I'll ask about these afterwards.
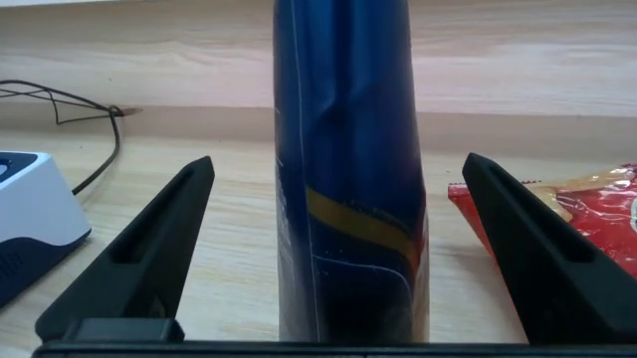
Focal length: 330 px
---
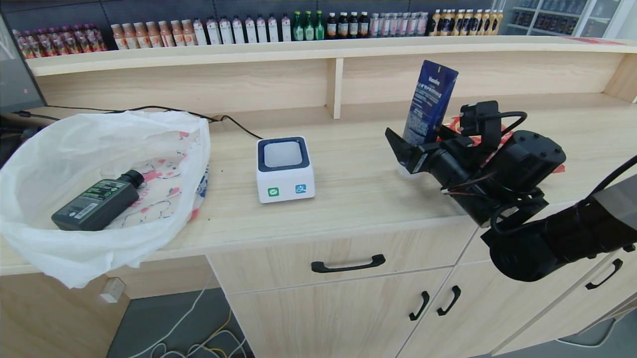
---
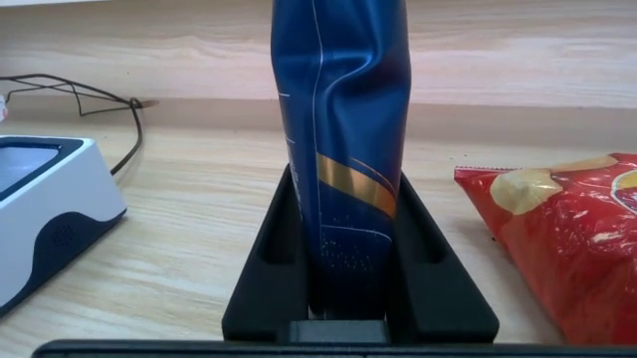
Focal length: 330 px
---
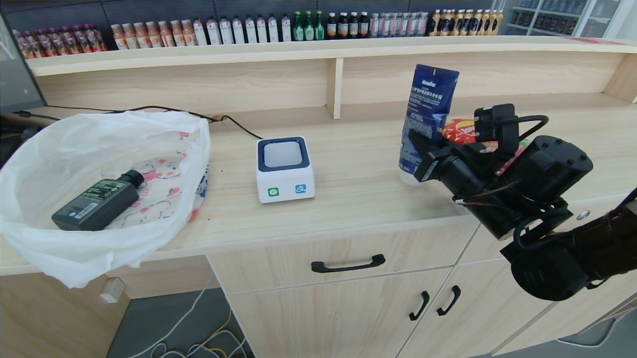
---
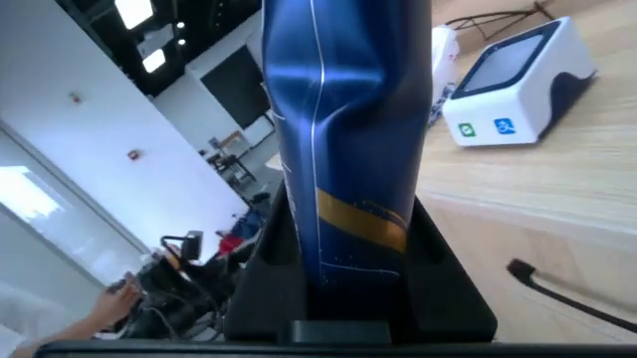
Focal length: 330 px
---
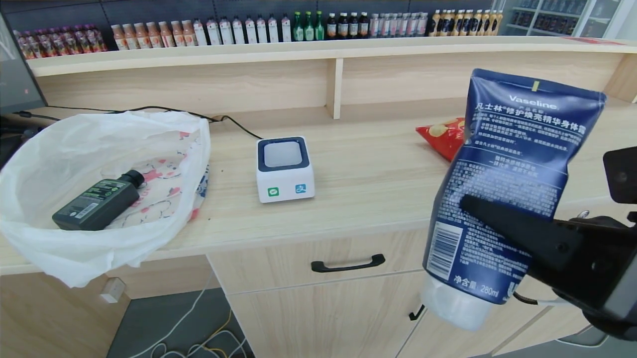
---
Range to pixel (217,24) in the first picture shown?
about 0.460 m
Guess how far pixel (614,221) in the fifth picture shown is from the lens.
about 0.207 m
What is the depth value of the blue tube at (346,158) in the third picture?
about 0.072 m
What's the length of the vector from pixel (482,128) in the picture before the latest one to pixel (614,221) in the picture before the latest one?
about 0.154 m
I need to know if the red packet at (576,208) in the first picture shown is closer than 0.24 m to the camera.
yes
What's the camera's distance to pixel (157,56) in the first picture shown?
about 0.508 m
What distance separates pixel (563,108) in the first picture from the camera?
about 0.400 m
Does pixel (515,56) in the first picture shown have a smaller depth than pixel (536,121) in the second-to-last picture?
no
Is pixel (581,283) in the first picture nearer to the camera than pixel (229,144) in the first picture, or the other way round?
pixel (581,283) in the first picture
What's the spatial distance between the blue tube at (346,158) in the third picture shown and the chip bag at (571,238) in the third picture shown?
about 0.146 m
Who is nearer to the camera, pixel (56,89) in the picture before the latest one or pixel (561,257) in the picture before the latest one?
pixel (561,257) in the picture before the latest one
